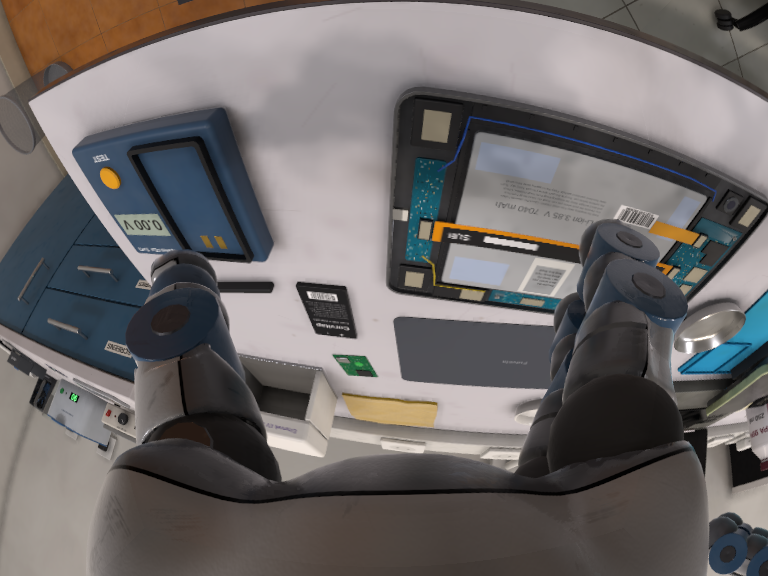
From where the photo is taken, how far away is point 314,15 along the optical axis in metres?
0.116

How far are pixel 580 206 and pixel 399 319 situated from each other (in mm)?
177

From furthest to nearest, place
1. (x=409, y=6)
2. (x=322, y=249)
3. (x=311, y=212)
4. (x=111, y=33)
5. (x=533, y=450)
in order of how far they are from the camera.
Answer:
(x=111, y=33), (x=322, y=249), (x=311, y=212), (x=409, y=6), (x=533, y=450)

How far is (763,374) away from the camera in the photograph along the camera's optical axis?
0.754 feet

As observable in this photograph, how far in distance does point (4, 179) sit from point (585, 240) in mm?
1758

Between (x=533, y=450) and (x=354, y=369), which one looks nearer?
(x=533, y=450)

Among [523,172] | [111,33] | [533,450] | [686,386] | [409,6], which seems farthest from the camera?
[111,33]

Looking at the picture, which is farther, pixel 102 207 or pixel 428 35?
pixel 102 207

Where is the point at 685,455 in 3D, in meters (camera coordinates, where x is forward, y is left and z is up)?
(0.032, -0.041, -0.023)

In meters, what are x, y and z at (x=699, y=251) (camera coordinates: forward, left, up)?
(0.172, -0.213, 0.025)

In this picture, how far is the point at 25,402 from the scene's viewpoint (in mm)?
928

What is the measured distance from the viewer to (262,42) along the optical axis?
4.99 inches

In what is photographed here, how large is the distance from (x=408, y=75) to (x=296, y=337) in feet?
0.962

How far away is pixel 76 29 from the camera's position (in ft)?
2.088

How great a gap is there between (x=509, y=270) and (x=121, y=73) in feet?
0.883

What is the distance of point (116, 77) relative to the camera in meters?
0.137

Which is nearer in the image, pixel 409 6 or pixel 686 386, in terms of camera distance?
pixel 409 6

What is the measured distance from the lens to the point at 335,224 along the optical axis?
22.0 centimetres

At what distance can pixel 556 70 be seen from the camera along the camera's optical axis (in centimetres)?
11.9

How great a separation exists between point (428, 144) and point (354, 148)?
0.039m

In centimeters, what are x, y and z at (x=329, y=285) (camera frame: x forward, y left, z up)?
(27.5, 4.3, 0.2)

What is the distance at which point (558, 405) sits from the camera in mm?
80

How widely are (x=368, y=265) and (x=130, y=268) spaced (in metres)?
0.692
